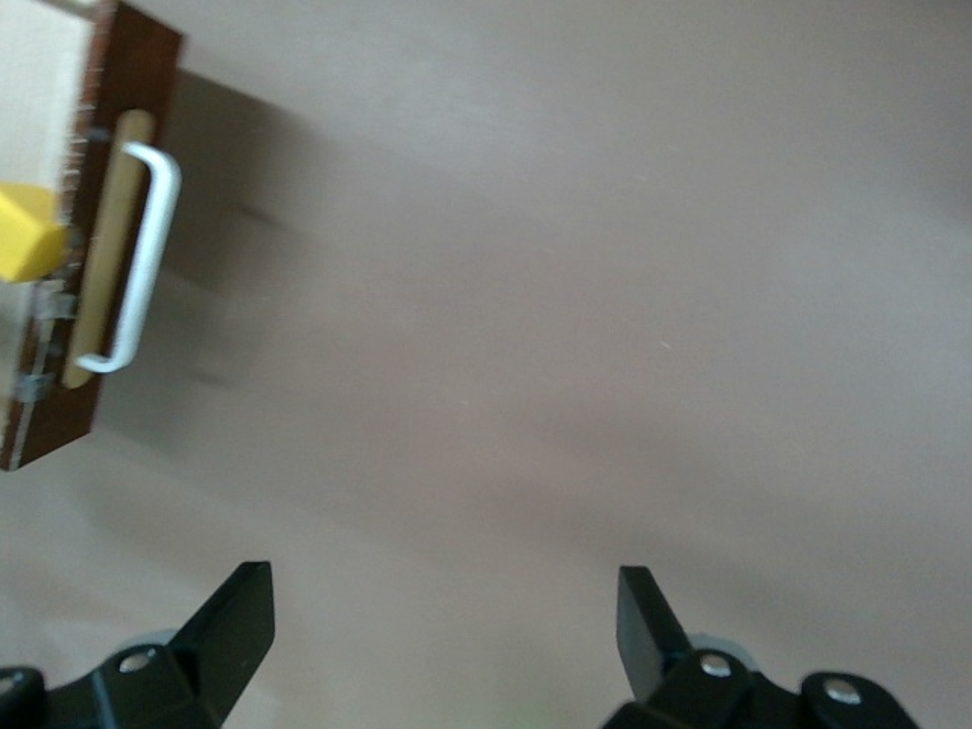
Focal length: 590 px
Given a maximum fingertip travel of 20 centimeters, is the handle at 146,261 out of reach of the gripper? -> yep
On which side of the block at 28,251 does the gripper appear in the picture, right or left? -> right
The gripper should steer clear of the block at 28,251. Does that mean moving down or up in the image? -> down
